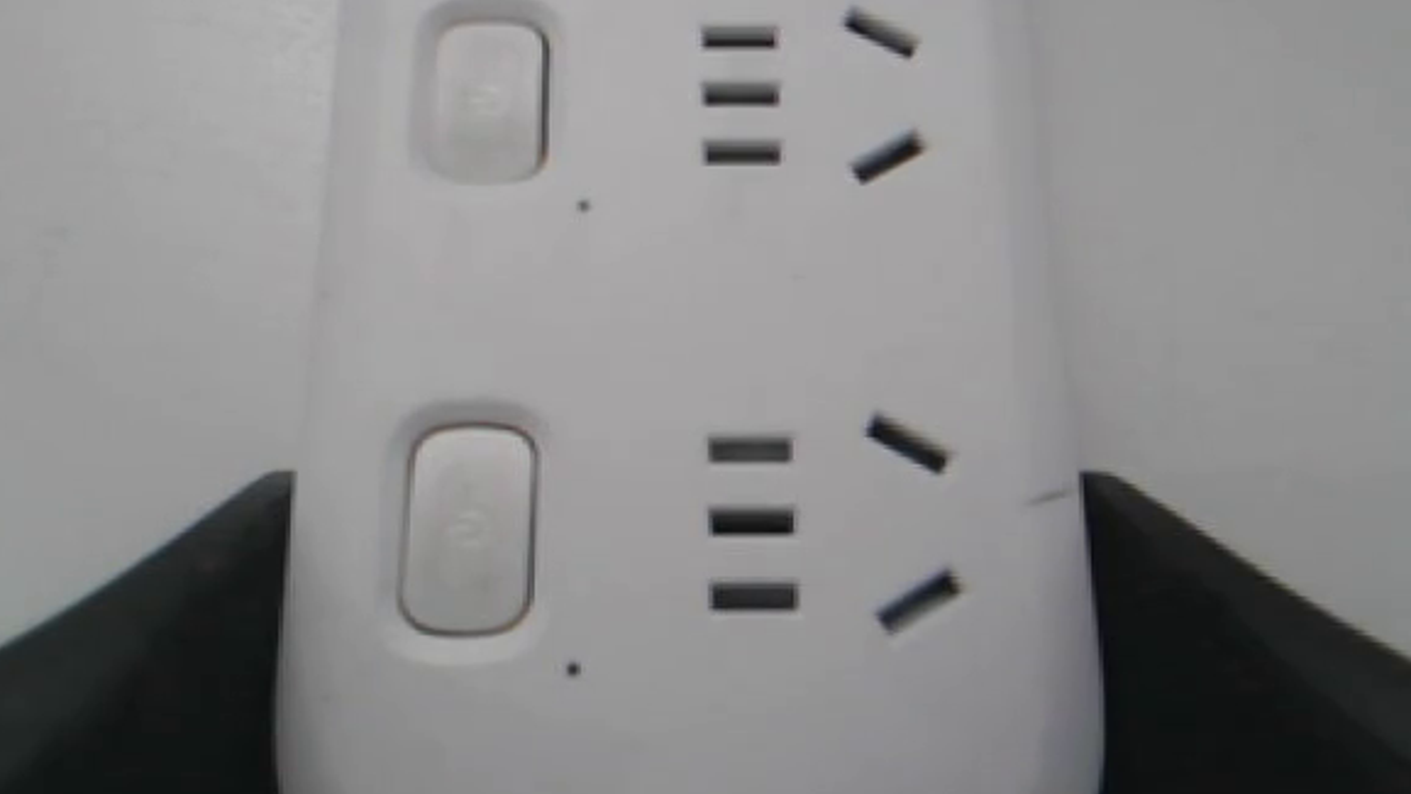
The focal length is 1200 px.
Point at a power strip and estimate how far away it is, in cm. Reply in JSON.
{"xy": [692, 587], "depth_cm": 10.5}
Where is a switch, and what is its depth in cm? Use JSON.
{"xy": [474, 475], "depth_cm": 10.9}
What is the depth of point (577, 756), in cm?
10.0
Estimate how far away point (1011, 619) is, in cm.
10.5
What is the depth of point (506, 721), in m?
0.101
